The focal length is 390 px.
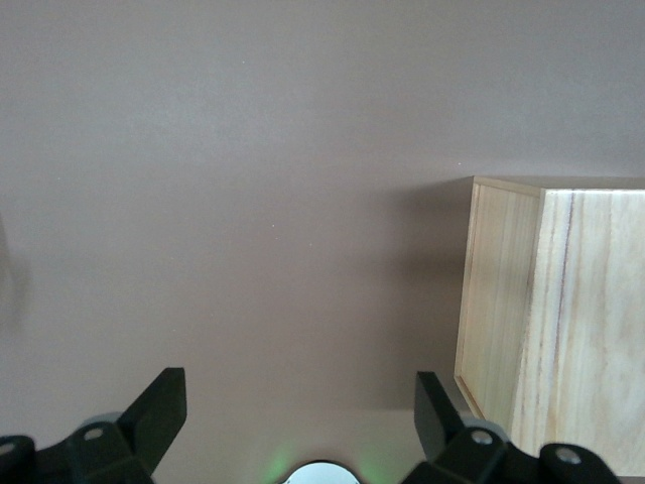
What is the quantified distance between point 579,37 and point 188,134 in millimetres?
584

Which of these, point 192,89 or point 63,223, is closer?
point 192,89

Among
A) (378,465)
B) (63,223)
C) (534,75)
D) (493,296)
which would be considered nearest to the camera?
(493,296)

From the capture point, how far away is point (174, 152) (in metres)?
0.598

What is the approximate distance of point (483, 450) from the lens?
3.92 inches

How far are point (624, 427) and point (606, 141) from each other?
39.7 centimetres

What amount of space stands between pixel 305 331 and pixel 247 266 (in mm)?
148

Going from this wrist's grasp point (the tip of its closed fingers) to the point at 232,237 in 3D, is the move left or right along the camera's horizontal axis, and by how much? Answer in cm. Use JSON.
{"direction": "left", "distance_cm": 14.0}

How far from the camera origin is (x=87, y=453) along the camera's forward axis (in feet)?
0.315

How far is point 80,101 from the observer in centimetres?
58.3

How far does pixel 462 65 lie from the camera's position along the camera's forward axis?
1.840ft

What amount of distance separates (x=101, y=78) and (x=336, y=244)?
16.98 inches

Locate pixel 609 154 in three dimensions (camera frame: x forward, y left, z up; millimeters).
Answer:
(587, -430, 139)

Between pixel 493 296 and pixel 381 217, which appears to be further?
pixel 381 217

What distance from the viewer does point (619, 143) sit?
583 millimetres

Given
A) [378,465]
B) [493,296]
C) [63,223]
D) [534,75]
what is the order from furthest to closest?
[378,465] > [63,223] > [534,75] > [493,296]

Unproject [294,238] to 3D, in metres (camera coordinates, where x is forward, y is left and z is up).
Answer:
(0.627, 0.049, 0.012)

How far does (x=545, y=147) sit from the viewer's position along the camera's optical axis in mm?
586

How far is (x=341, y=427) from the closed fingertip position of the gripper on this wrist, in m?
0.604

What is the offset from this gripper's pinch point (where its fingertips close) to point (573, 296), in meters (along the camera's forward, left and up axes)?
(0.252, -0.277, 0.008)

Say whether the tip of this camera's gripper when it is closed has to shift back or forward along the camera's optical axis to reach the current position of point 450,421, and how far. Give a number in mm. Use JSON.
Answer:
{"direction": "back", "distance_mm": 49}

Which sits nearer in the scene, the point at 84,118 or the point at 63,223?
the point at 84,118

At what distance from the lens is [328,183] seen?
605mm

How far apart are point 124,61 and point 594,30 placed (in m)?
0.675

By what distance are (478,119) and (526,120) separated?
0.072 meters

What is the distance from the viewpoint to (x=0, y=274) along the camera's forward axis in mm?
650

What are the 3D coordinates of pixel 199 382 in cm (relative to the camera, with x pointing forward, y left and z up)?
(69.1, 22.5, -24.2)
